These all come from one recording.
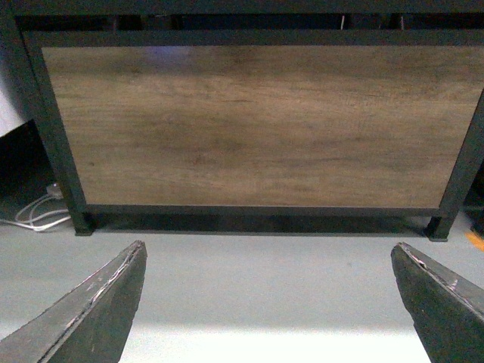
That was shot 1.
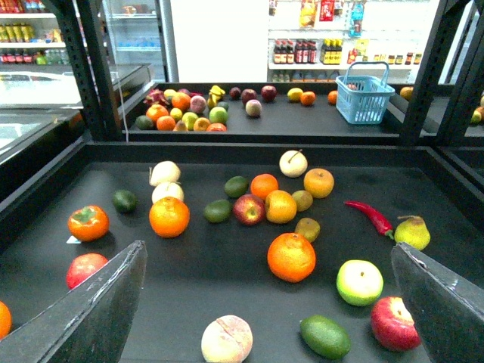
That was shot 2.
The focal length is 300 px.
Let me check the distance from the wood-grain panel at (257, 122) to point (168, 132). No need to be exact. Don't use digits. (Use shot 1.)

Twenty centimetres.

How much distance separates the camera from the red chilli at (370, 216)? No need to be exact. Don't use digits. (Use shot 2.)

Seventy-six centimetres.

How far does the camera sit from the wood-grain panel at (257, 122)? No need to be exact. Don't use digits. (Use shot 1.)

Sixty-seven centimetres.

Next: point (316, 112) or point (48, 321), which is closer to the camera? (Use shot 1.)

Point (48, 321).

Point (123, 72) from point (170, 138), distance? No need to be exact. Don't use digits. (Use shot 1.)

Seventeen centimetres.

